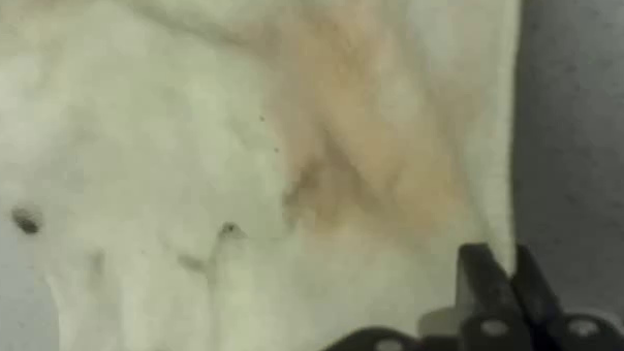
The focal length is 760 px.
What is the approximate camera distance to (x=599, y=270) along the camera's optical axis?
0.876 feet

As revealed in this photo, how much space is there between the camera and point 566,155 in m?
0.256

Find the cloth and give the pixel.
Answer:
(131, 114)

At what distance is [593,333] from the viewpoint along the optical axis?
0.123 m

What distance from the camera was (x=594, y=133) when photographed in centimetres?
25.0

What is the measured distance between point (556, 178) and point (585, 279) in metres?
0.041

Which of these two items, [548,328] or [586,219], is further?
[586,219]

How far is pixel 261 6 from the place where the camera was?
252mm

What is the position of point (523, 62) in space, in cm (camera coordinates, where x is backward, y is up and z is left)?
(-25.0, 3.8, -7.0)

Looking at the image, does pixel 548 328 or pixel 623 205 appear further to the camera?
pixel 623 205

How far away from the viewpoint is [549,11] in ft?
0.791

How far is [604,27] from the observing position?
9.31 inches

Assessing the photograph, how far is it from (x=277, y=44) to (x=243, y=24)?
14 mm

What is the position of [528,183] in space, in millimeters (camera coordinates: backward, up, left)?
(-265, -3, -77)

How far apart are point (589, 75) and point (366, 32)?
0.075m

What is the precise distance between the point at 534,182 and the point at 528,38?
0.051 metres

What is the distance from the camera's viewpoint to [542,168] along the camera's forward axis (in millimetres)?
261
